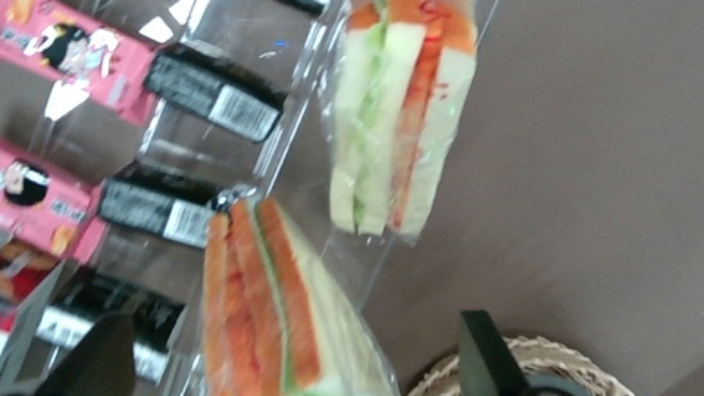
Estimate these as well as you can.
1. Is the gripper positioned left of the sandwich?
Yes
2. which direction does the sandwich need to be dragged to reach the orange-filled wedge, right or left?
Left
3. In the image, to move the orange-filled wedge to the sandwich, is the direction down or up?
Up
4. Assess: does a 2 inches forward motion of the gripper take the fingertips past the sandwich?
No
